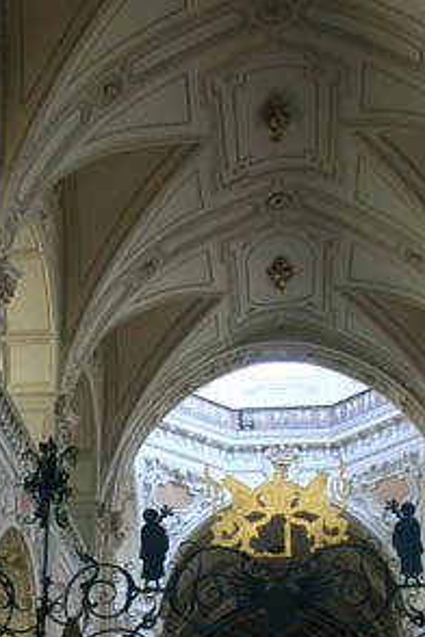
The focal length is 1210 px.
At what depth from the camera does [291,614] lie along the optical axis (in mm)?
4861

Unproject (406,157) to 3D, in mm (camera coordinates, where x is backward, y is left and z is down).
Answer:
(-16388, -2535, -2095)

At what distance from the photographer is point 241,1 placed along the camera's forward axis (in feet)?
46.6

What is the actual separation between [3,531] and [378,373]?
341 inches

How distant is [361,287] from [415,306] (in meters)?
1.26

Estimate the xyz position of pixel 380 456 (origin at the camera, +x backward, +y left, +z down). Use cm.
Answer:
(-2586, -358, 294)

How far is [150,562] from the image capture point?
569 cm

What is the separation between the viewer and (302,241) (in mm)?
18571

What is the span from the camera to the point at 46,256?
16239 millimetres

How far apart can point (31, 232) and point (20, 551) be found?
4128mm

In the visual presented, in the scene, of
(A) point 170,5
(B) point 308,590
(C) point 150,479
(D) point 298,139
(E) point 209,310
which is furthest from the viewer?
(C) point 150,479

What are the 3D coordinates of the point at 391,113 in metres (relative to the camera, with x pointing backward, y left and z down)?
(-15.27, -2.17, -2.47)

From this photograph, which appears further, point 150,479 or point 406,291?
point 150,479

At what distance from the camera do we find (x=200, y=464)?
85.3ft

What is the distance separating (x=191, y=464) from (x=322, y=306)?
714cm

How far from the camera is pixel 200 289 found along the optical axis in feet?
61.6

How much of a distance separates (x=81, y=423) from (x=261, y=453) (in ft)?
24.9

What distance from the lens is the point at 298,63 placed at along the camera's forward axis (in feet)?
50.1

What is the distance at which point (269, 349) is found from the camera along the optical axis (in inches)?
825

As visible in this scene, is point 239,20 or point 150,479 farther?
point 150,479

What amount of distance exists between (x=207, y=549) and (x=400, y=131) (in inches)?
464

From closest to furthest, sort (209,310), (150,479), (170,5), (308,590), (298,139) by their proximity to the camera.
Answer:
(308,590), (170,5), (298,139), (209,310), (150,479)

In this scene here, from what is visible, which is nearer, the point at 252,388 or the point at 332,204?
the point at 332,204
